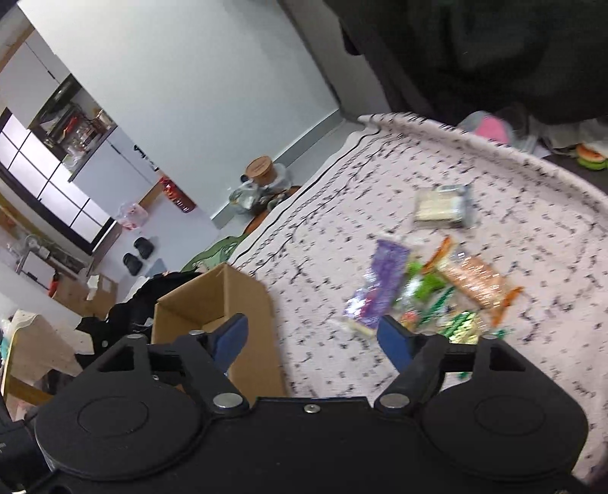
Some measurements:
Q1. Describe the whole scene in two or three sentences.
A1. A dark gripper with blue tips is held over a room where a pale patterned cloth is spread out with several small packaged items on it. An open cardboard box sits beside the cloth. In the background there are a white wall, a red fire extinguisher and what looks like a kitchen area.

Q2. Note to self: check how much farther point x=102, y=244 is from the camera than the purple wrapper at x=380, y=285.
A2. About 85.5 inches.

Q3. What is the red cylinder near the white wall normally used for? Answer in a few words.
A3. Putting out fires

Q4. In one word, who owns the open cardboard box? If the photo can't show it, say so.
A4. Unknown

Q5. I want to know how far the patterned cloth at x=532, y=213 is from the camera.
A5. About 10.5 inches.

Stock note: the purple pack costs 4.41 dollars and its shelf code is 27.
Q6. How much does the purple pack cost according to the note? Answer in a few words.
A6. 4.41 dollars

